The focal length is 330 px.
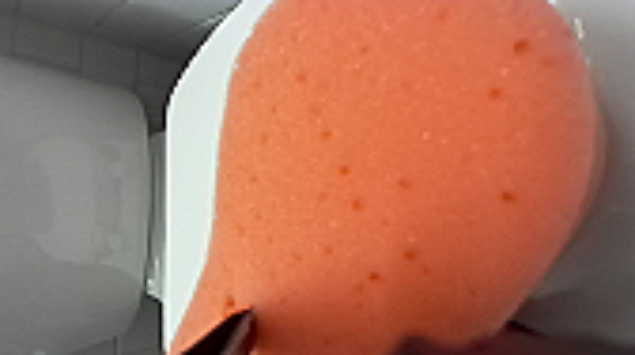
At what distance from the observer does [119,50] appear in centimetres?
53.5

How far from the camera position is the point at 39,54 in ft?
1.56

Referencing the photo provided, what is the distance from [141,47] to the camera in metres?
0.53

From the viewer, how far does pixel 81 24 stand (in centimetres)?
47.0

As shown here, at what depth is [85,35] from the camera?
50.8cm

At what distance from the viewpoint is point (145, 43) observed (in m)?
0.52

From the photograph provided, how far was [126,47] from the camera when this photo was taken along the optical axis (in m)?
0.54

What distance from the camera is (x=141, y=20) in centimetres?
44.5

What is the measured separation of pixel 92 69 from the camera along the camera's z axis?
20.30 inches
